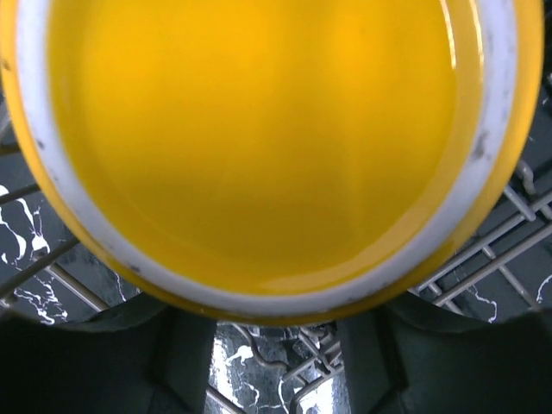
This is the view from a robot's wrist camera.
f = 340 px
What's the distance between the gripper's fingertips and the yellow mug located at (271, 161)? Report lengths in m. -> Roughly 0.084 m.
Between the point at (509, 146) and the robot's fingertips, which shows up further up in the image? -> The point at (509, 146).
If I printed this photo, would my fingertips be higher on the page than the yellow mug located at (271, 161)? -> No.
